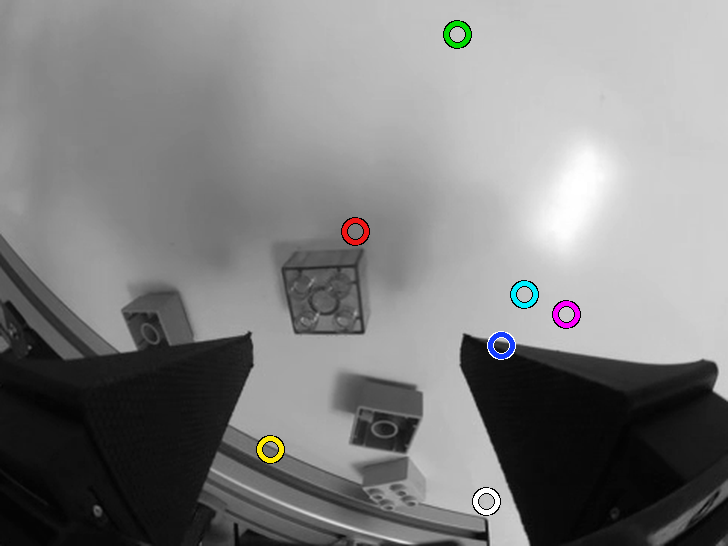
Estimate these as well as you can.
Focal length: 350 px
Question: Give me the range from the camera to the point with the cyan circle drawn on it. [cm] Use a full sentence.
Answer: The estimated depth of the point with the cyan circle drawn on it from the camera is 14.7 cm.

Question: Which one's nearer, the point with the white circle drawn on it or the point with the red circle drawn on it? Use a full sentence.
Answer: Between the point with the white circle drawn on it and the point with the red circle drawn on it, the one that comes first in depth is the point with the red circle drawn on it.

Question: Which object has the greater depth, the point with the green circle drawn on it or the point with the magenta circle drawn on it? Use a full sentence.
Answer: Of the point with the green circle drawn on it and the point with the magenta circle drawn on it, the camera is farther from the point with the magenta circle drawn on it.

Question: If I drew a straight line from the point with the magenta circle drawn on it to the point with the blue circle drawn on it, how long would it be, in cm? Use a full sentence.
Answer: The point with the blue circle drawn on it lies at a distance from the point with the magenta circle drawn on it of about 8.0 cm.

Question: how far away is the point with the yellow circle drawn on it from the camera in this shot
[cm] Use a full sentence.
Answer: The point with the yellow circle drawn on it is at a depth of 21.0 cm.

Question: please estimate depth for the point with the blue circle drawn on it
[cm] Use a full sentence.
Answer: Along the camera's viewing axis, the point with the blue circle drawn on it is 9.4 cm out.

